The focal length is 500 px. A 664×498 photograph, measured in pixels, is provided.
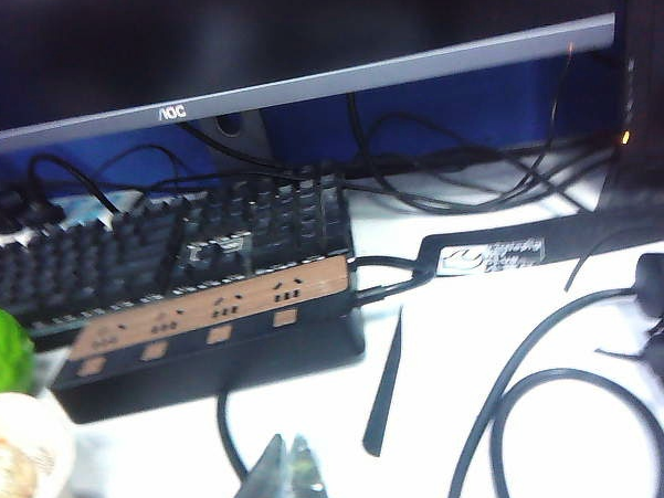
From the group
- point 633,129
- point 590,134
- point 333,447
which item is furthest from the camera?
point 590,134

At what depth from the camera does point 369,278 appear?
1.272ft

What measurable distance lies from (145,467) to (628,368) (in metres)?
0.267

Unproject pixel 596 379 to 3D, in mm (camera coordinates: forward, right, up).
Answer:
(260, 136, -67)

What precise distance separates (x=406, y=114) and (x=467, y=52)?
0.179 meters

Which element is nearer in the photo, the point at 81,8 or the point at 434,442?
the point at 434,442

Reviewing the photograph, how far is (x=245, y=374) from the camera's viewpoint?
0.312 metres

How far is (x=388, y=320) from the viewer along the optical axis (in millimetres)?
340

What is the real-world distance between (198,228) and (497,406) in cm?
27.4

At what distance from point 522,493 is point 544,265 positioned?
170 millimetres

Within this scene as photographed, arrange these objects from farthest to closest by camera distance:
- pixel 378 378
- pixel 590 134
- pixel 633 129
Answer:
pixel 590 134 → pixel 633 129 → pixel 378 378

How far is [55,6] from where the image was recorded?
362 millimetres

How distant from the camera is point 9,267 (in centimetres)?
44.6

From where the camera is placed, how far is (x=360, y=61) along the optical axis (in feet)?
1.137

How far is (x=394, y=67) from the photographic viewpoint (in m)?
0.340

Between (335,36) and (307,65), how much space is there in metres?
0.028

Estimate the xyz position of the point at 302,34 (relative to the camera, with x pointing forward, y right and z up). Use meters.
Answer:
(0.345, -0.020, 0.147)

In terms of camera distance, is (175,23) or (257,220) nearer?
(175,23)

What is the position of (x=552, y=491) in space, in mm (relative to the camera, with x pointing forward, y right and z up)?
(219, 95, -105)

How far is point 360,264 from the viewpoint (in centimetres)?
40.0

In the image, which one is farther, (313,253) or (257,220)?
(257,220)

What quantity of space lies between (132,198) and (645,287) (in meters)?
0.492

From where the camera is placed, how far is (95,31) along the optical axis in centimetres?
36.7
